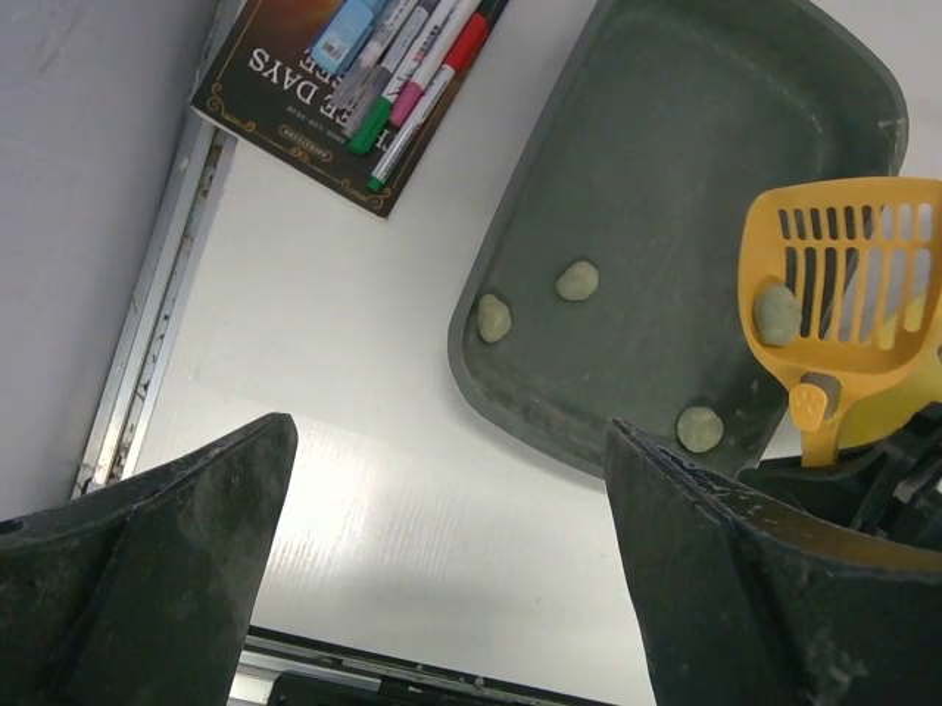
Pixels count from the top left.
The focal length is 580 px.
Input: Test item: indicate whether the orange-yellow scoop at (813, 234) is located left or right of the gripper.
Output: right
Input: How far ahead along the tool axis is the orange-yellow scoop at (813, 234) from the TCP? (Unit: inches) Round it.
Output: 7 inches
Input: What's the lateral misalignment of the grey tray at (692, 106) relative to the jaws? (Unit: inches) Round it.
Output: right 7 inches
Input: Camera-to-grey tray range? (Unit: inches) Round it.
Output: 18 inches
